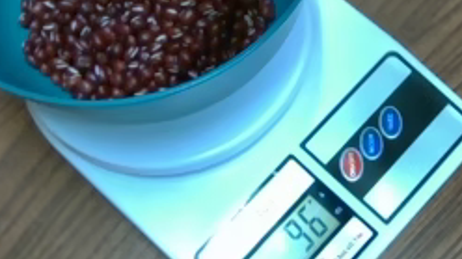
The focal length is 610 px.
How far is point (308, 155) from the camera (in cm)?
28.6
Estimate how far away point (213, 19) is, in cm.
27.0
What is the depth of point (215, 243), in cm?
27.6
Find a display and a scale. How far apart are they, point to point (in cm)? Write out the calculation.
Display: pixel (295, 239), depth ≈ 27.9 cm
Scale: pixel (274, 187), depth ≈ 28.2 cm
Offset in the image plane ≈ 2.6 cm
Depth offset = 28.2 - 27.9 = 0.3 cm
Total distance = sqrt(offset in the image plane^2 + depth offset^2) = sqrt(2.6^2 + 0.3^2) = 2.6 cm
